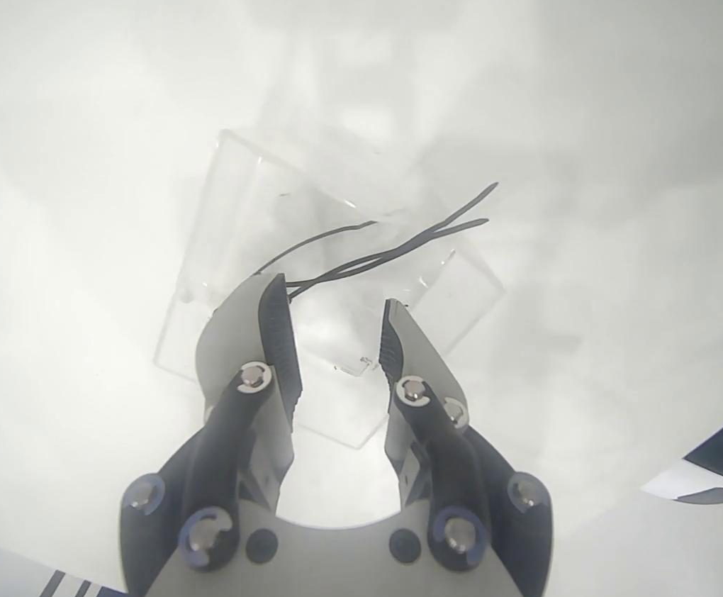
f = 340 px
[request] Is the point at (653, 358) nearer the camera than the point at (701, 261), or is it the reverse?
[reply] the point at (701, 261)
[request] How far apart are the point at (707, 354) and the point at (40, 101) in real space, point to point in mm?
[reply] 321 millimeters
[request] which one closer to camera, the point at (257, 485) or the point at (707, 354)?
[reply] the point at (257, 485)
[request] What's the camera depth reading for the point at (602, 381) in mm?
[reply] 176 millimeters
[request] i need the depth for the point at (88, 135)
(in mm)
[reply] 126 millimeters
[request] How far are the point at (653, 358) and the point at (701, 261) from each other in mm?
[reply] 52 millimeters
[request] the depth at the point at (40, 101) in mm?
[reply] 120 millimeters
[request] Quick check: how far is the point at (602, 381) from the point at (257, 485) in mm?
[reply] 181 millimeters
